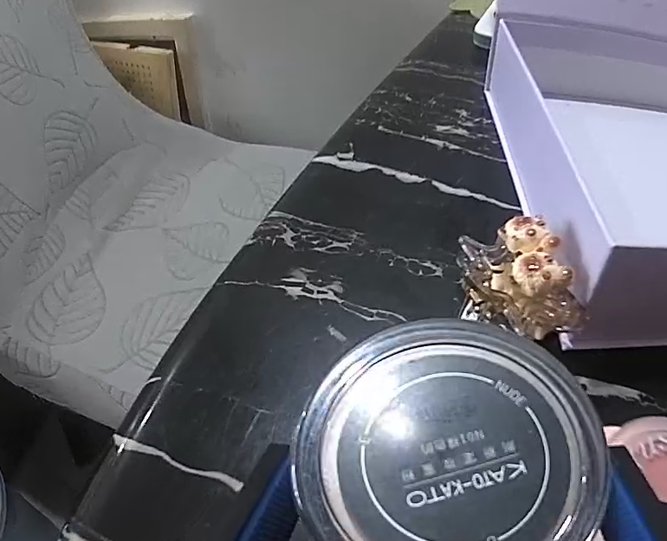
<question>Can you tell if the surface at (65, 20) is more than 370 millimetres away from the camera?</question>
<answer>Yes.</answer>
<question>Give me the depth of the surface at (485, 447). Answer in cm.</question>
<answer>9.7</answer>
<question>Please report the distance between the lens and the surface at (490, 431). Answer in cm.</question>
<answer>9.9</answer>
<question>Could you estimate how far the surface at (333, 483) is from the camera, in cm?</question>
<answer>9.5</answer>
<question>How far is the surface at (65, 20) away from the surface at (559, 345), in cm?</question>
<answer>80.3</answer>
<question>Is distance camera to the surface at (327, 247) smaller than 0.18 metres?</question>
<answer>No.</answer>
